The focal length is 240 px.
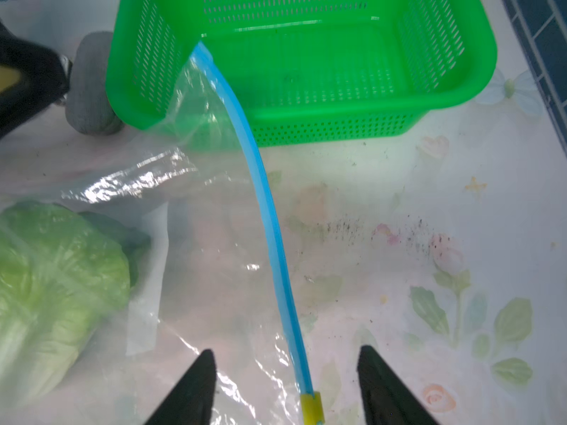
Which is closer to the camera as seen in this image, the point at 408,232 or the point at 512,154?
the point at 408,232

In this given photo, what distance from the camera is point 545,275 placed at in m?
0.259

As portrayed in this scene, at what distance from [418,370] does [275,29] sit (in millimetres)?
457

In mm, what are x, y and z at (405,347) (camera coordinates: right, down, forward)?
(124, 129, 241)

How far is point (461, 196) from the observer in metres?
0.288

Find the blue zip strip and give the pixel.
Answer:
(269, 221)

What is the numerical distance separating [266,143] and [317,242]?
131 mm

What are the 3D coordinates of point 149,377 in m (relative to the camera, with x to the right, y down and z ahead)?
(-0.140, 0.160, 0.241)

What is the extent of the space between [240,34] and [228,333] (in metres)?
0.397

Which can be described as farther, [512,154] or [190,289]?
[512,154]

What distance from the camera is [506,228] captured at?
0.276 m

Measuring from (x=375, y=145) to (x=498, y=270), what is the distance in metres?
0.189

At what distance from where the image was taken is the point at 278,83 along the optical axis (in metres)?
0.349

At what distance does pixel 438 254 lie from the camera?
26.9 centimetres

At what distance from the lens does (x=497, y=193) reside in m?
0.289

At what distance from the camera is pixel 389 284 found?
0.260m

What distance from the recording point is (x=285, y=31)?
0.375 metres
